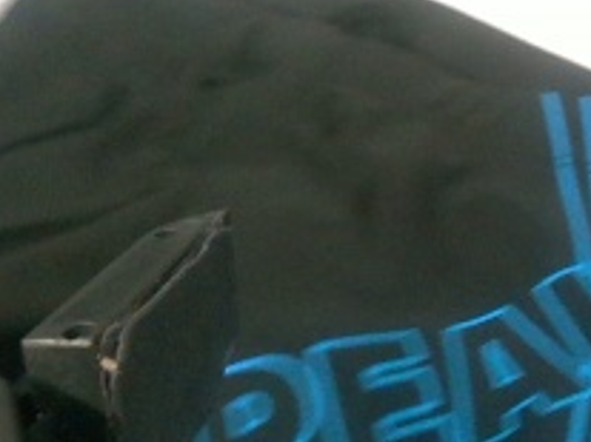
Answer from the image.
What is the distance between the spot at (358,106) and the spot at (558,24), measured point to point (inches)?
4 in

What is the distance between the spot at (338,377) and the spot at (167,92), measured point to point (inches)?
6 in

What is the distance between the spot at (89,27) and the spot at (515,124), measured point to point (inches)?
8 in

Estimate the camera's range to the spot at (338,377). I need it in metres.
0.17 m from the camera.

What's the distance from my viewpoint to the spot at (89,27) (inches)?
Around 13 in.

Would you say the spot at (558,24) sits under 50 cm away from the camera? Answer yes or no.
yes

